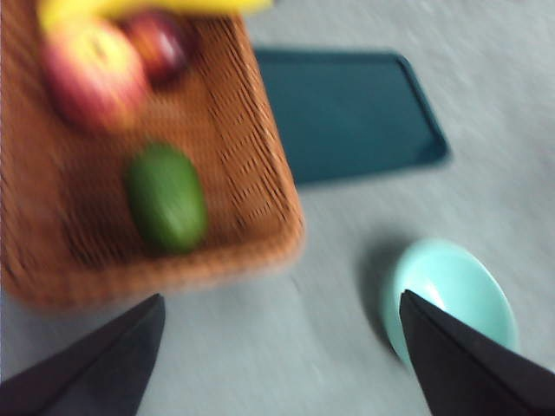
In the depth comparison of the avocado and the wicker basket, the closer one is the avocado.
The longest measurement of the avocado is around 8.2 centimeters.
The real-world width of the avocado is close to 5.0 centimeters.
